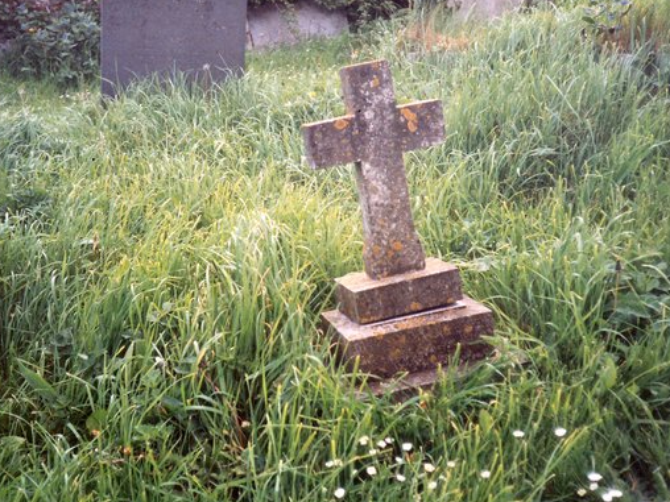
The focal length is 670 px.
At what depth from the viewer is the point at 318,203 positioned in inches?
103

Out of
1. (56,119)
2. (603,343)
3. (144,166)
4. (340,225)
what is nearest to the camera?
(603,343)

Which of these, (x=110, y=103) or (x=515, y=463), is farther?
(x=110, y=103)

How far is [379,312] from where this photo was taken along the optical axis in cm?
202

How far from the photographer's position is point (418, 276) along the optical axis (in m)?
2.06

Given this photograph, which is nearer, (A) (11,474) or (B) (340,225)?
(A) (11,474)

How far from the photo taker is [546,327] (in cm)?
213

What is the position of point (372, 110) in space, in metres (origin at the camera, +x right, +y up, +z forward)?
(0.11, 0.43, 2.07)

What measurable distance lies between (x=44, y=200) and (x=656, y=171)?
2500 mm

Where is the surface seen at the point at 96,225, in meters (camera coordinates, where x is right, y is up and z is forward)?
(-0.93, 0.10, 2.54)

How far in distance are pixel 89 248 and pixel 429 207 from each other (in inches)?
52.5

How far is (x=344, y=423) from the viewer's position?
174cm

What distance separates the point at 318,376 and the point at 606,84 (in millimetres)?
2117

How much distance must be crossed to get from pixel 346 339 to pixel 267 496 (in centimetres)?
52

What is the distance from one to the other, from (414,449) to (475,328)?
0.44m

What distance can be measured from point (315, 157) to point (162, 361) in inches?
29.5

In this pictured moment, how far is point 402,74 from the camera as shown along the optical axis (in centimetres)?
370

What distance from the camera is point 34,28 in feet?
15.6

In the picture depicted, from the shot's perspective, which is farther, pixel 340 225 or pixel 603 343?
pixel 340 225

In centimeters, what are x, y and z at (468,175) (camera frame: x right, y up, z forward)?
(56, 31, 284)

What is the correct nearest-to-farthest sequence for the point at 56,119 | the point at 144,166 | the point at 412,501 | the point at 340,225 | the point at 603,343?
the point at 412,501, the point at 603,343, the point at 340,225, the point at 144,166, the point at 56,119

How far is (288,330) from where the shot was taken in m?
2.04

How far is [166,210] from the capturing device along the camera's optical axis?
2.67 meters
